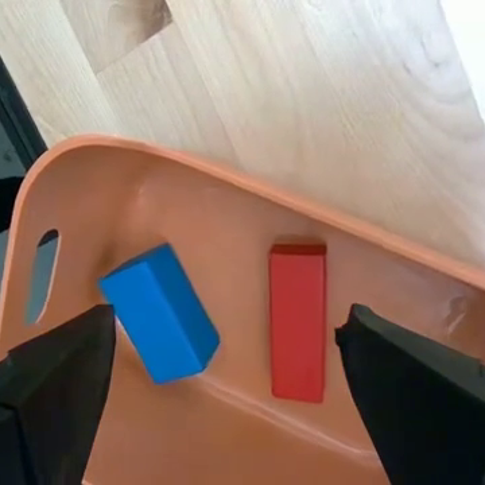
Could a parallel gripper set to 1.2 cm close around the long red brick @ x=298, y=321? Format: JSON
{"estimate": false}

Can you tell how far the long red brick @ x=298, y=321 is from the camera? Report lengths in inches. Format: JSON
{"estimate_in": 7.9}

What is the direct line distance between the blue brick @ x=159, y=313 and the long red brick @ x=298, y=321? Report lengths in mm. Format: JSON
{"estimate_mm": 64}

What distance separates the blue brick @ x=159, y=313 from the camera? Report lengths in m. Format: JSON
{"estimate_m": 0.204}

